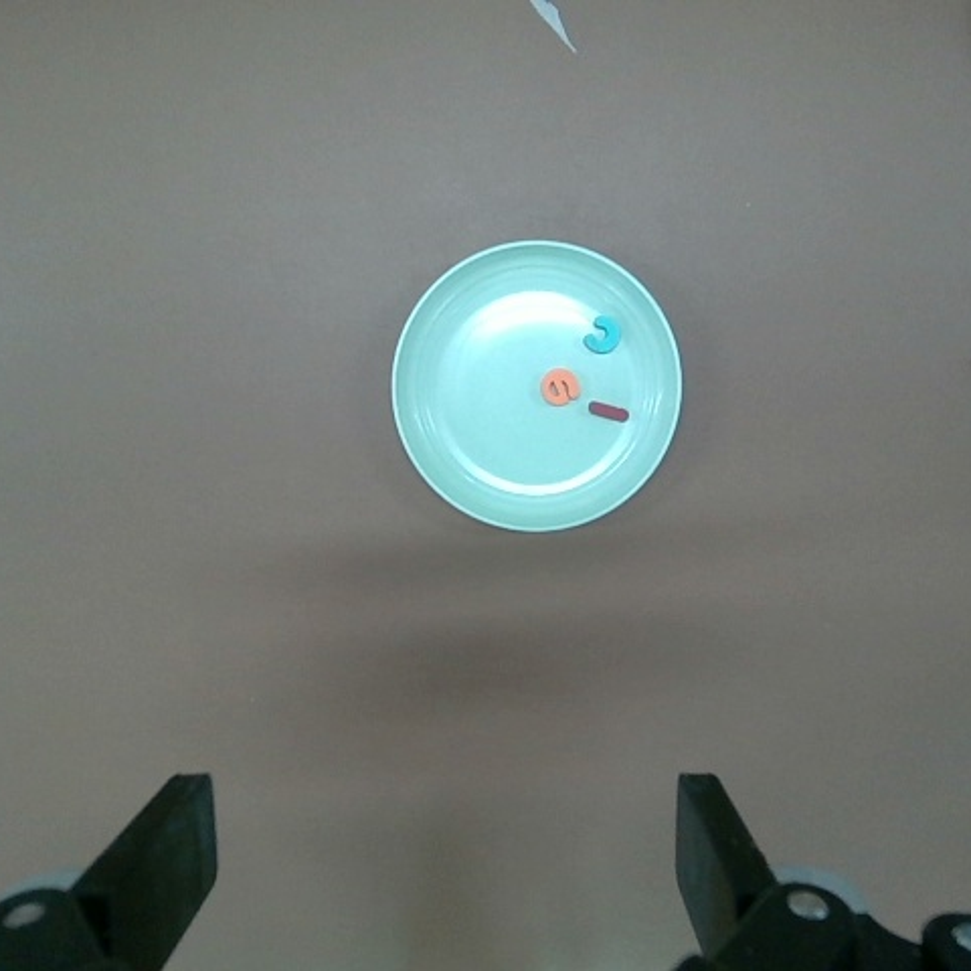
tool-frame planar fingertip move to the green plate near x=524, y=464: Right by 2.9 centimetres, then up by 4.9 centimetres.
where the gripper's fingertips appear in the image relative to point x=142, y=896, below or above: Above.
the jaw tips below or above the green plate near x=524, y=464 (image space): Below.
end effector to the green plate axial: 40.2 centimetres.
